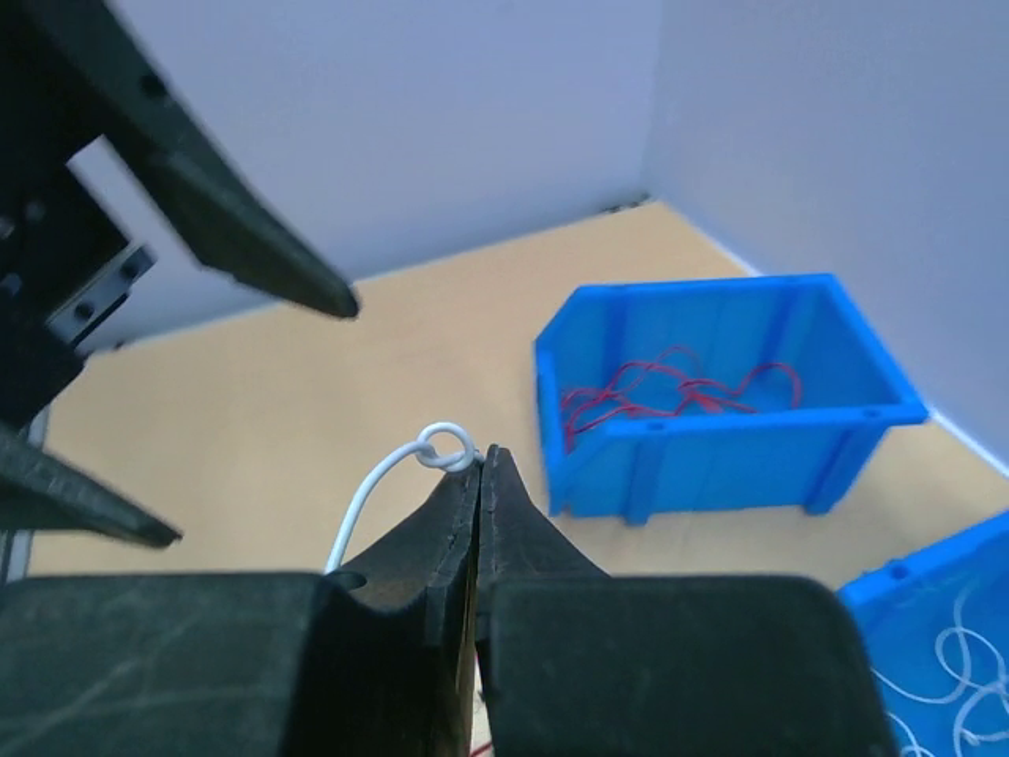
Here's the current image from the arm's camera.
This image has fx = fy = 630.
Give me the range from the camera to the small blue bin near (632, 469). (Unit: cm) ~40.8cm
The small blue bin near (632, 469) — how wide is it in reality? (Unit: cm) ~17.0cm
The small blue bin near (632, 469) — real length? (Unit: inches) ~9.8in
